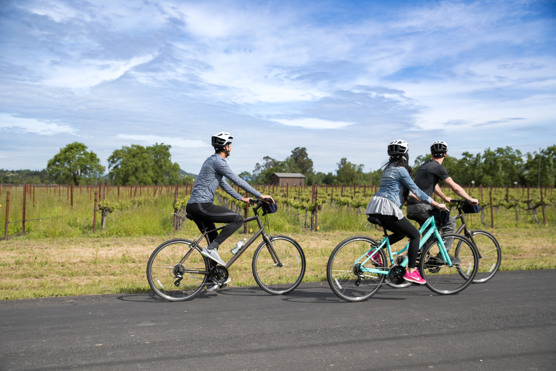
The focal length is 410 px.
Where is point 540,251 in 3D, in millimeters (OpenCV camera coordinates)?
(6271, 1565, 9828)

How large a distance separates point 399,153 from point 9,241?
998 cm

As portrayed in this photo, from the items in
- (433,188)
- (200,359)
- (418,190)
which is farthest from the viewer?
(433,188)

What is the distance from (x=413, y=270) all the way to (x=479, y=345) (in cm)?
167

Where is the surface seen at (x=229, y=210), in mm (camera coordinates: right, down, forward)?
(-583, 303, 4930)

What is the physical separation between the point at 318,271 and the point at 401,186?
2.69m

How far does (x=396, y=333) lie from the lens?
3699 mm

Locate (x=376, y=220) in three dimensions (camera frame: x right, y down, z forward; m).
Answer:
(1.18, 0.42, 4.93)

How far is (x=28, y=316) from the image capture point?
4125 millimetres

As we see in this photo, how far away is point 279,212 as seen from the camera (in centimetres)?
1418

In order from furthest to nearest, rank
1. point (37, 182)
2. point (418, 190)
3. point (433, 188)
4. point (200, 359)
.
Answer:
point (37, 182)
point (433, 188)
point (418, 190)
point (200, 359)

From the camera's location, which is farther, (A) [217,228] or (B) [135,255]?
(B) [135,255]

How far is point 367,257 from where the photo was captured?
194 inches

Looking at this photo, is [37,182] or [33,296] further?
[37,182]

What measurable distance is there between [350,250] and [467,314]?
139cm

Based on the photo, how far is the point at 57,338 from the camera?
3.50 meters

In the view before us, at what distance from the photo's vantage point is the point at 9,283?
591 centimetres

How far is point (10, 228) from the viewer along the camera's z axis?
11703mm

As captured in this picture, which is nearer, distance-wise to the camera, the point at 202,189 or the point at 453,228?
the point at 202,189

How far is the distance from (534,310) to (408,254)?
141 centimetres

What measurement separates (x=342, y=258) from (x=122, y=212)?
9.67 meters

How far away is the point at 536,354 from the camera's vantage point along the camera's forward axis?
3.19 meters

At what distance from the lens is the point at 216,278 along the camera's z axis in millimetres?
5055
